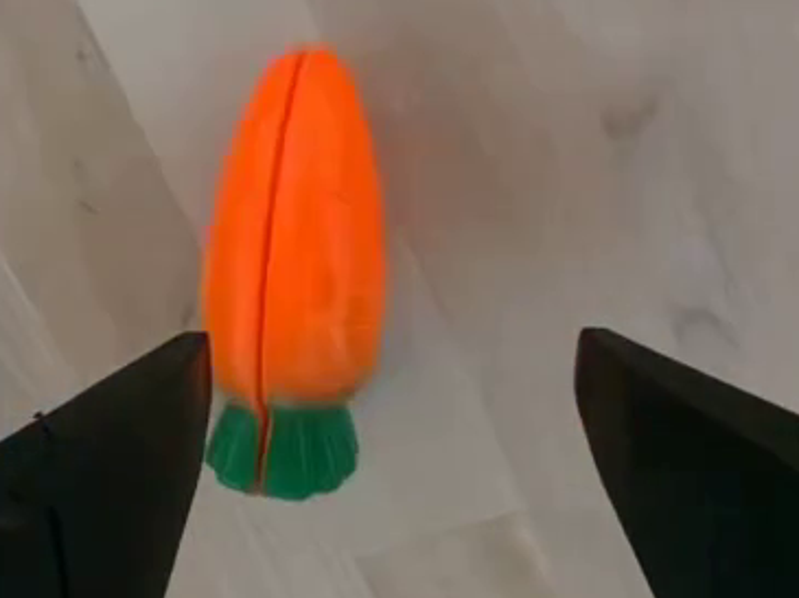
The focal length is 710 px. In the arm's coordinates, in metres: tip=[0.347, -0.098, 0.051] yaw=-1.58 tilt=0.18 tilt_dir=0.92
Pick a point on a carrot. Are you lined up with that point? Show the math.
Carrot: pixel (292, 274)
Going straight down, the gripper lands at: (404, 257)
Gap right in the picture ~ -0.020 m
Gap up in the picture ~ 0.007 m, after correcting for the viewing angle (in raw pixels, the point is below the landing spot)
Picture right, in the arm's axes = (cos(yaw), sin(yaw)) = (cos(-1.58), sin(-1.58)) = (-0.009, -1.000)
Picture up, in the arm's axes = (-sin(yaw), cos(yaw)) = (1.000, -0.009)
Move = gap right * picture right + gap up * picture up = -0.020 * (-0.009, -1.000) + 0.007 * (1.000, -0.009) = (0.007, 0.020) m
New position = tip + move = (0.347, -0.098) + (0.007, 0.020) = (0.354, -0.078) m
Distance to move = sqrt(0.007**2 + 0.020**2) = 0.021 m
Lined up (within 0.02 m)? 0.021 >= 0.02, so no
